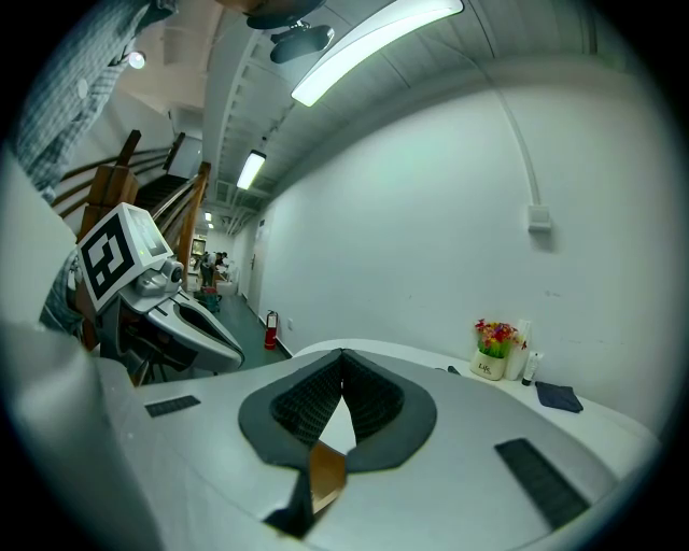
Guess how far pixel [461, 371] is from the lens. 44.8 centimeters.
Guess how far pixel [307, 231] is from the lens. 161.0 centimeters.
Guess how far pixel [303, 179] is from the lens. 195.3 centimeters.
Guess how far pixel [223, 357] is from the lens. 12.0 centimeters.
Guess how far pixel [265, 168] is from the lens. 241.1 centimeters.
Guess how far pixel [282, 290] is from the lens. 192.2 centimeters.
